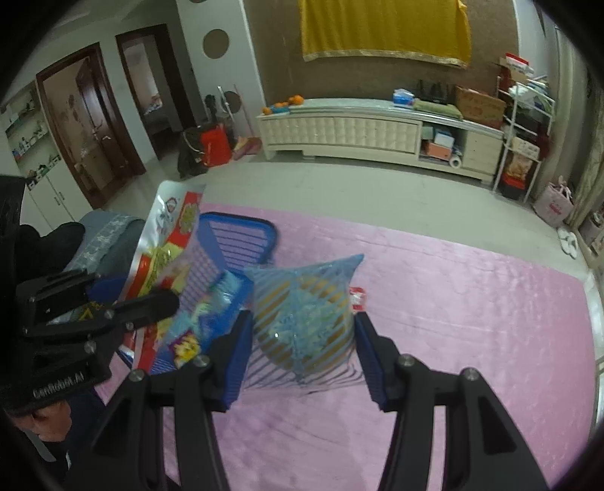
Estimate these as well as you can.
What depth does the camera see the spot at column 291, row 414 at?
24.7 centimetres
So how far away from us is the spot at column 275, row 445 in this picture?
22.0 centimetres
I'm trying to tell which is farther from the camera, the long cream cabinet at column 339, row 132 or the spot at column 309, row 163.
The spot at column 309, row 163
